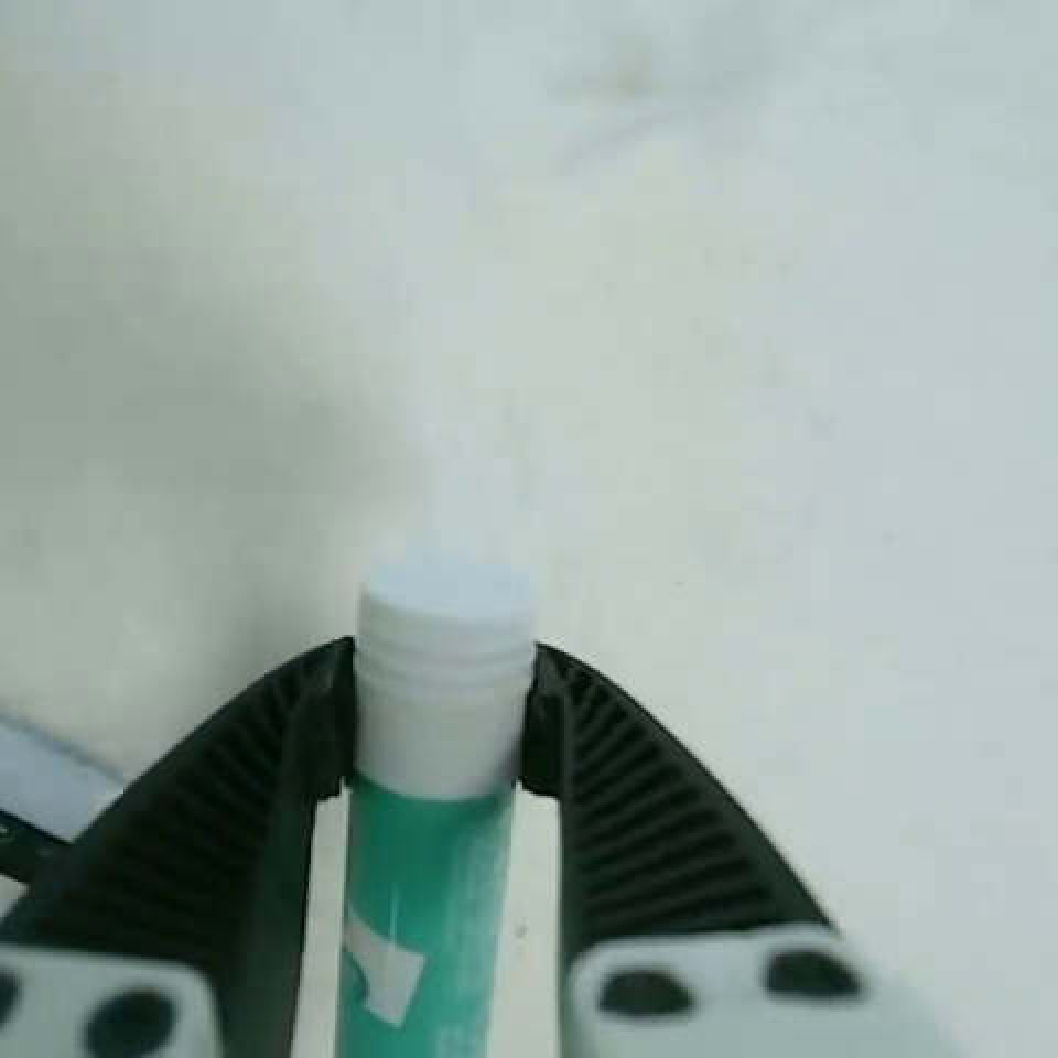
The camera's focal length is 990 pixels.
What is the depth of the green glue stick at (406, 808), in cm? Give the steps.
Physical span ≈ 2.1 cm
Endpoints: (350, 806), (511, 814)
Span in the image = √((511 - 350)² + (814 - 806)²) = 161 px
Distance = focal length × physical span / span in the image = 990 × 2.1 / 161 = 12.9 cm
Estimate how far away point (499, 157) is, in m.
0.166
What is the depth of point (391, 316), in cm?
17.2
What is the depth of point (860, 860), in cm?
20.2
